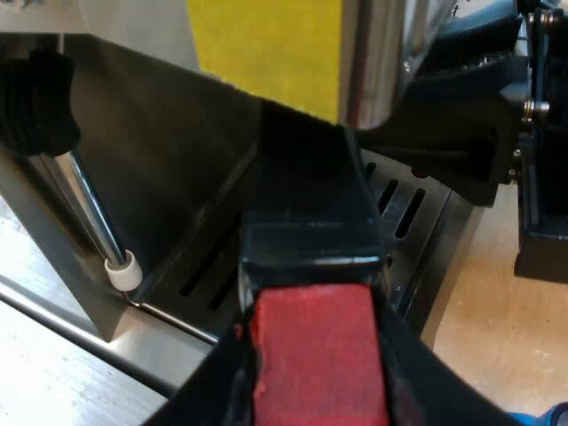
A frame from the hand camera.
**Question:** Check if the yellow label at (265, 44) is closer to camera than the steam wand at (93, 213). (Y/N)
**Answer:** Y

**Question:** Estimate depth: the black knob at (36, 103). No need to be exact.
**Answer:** about 14 cm

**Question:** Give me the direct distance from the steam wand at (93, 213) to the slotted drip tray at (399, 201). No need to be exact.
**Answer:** about 16 cm

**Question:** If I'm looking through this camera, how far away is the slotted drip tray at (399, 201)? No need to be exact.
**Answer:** about 29 cm

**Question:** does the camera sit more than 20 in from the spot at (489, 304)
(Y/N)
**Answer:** N

